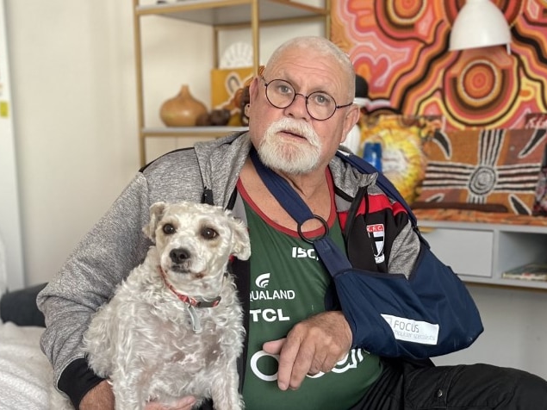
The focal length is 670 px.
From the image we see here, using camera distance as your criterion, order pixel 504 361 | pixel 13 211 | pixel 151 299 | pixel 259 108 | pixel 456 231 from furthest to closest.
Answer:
1. pixel 13 211
2. pixel 504 361
3. pixel 456 231
4. pixel 259 108
5. pixel 151 299

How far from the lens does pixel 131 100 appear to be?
311cm

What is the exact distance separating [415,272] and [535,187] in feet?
3.07

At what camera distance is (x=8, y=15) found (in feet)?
10.5

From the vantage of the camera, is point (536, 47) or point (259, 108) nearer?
point (259, 108)

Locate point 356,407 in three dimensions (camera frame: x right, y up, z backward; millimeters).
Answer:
(182, -445, -1478)

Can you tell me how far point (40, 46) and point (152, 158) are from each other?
2.60 feet

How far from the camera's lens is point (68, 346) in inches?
53.1

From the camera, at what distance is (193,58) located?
302cm

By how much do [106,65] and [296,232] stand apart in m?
1.95

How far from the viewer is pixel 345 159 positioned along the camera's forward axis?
1710 mm

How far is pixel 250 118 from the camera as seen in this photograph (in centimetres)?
160

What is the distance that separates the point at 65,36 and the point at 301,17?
3.87ft

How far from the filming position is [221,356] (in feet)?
4.26

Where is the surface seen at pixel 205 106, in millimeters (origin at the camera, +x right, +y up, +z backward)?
(-285, 413, -2826)

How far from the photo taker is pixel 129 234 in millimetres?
1439

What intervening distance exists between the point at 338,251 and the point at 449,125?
1229mm

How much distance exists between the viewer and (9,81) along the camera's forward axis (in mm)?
3096

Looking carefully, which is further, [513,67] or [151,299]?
[513,67]

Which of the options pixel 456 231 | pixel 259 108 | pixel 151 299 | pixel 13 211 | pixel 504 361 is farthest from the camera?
pixel 13 211

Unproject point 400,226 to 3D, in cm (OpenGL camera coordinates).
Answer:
(30, -5, -159)

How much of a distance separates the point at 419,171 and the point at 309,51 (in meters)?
1.11
